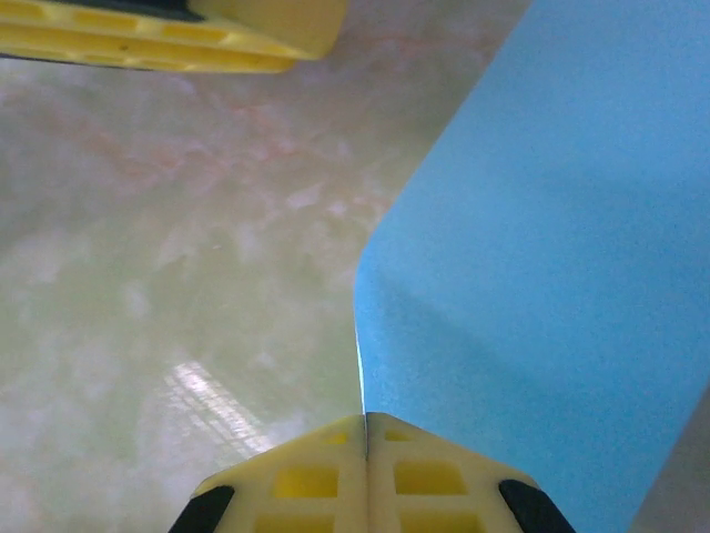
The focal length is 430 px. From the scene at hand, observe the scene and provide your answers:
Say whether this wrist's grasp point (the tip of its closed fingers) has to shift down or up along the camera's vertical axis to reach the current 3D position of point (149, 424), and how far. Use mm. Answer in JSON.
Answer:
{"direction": "down", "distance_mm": 22}

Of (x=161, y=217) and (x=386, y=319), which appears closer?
(x=386, y=319)

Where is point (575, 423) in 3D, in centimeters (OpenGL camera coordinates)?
(6.3, -4.5, -12.4)

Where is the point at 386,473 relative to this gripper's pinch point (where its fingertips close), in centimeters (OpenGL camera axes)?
(0.3, 0.4, 2.6)

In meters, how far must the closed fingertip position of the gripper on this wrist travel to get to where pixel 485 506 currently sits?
0.038

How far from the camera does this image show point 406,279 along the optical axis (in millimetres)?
149

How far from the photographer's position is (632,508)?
0.121 m

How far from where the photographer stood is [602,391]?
4.88 inches

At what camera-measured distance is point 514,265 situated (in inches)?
5.40

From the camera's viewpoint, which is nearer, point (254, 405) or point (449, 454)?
point (449, 454)

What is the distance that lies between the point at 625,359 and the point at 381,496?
9.8cm

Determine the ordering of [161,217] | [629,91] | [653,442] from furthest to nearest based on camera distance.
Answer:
[161,217]
[629,91]
[653,442]

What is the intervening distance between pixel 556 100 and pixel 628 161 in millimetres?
32

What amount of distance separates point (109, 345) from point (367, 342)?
0.344ft

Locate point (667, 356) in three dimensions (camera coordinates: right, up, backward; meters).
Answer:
(0.089, -0.026, -0.123)

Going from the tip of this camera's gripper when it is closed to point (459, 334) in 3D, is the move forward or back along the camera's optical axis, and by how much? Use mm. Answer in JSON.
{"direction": "forward", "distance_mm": 44}

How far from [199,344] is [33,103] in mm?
153

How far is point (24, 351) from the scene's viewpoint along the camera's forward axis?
0.178 m

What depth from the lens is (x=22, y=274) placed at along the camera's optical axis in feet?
0.615

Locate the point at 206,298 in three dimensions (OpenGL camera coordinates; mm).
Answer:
(-58, -12, -166)

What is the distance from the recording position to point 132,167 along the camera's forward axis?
0.614 feet

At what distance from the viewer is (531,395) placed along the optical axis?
127 mm

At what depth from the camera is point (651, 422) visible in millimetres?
121

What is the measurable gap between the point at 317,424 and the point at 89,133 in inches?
6.56

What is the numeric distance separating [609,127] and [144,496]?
0.206 meters

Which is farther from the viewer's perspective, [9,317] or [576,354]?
[9,317]

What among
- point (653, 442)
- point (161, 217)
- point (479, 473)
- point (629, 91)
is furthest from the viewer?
point (161, 217)
